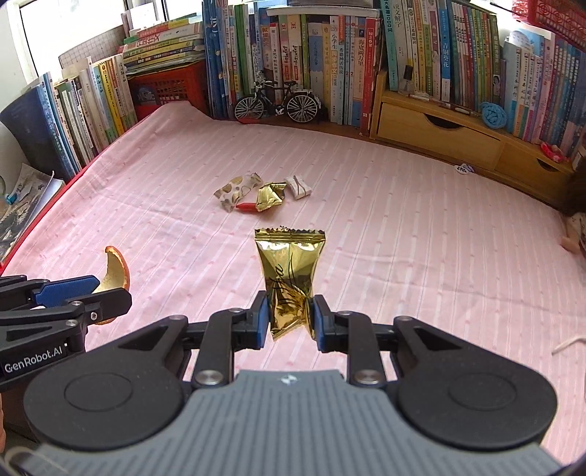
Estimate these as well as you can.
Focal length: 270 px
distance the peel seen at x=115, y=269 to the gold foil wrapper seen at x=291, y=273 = 13.8 centimeters.
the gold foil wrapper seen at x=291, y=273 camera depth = 13.1 centimeters.
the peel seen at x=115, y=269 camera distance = 17.3 centimeters.
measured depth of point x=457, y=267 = 29.2 centimeters.
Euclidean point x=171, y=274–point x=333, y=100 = 43.5 centimeters.
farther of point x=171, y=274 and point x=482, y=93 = Point x=482, y=93.
